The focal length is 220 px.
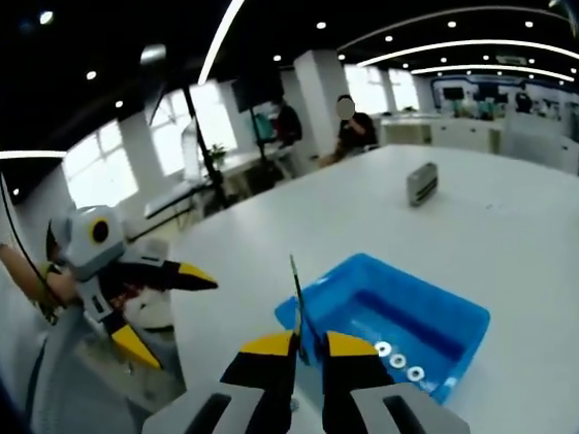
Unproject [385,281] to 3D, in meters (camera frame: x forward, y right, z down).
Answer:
(0.213, 0.103, 0.070)

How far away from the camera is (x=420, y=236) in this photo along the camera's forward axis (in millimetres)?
317

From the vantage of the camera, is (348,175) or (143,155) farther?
(143,155)

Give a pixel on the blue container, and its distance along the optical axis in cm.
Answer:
(387, 307), 21.2 cm

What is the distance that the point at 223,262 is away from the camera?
1.394ft

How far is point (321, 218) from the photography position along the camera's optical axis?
1.589ft

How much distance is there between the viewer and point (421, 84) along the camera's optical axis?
4.74 m

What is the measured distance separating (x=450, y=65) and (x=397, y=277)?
6.61m

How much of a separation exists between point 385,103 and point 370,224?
5767mm

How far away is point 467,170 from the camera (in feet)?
1.67

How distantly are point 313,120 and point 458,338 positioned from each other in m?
4.36

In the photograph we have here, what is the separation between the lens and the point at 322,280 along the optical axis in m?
0.22

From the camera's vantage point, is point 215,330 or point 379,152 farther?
point 379,152

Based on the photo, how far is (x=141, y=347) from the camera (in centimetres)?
11.8

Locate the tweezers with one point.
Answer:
[300, 308]

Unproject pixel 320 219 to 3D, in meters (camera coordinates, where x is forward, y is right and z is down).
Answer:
(0.481, 0.068, 0.005)

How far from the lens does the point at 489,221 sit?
0.28 m

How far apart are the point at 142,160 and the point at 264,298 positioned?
13.634 feet
